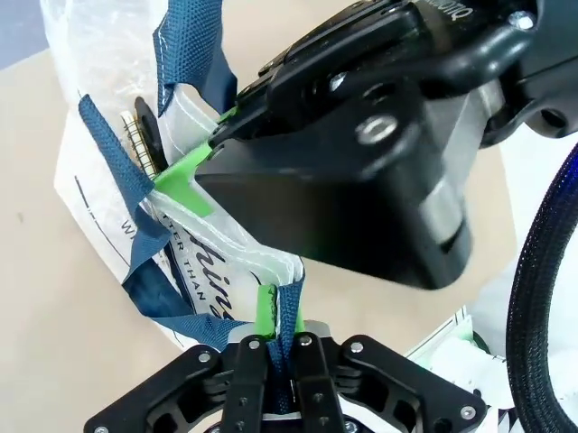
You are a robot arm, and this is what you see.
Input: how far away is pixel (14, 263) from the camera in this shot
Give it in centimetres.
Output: 27.8
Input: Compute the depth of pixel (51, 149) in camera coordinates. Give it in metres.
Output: 0.295
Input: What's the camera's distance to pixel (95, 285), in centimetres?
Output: 31.9
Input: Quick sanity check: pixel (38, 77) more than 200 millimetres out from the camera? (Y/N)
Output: Y
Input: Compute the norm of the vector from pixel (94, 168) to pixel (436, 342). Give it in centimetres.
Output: 79.3
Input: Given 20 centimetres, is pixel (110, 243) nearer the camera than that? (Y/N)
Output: N
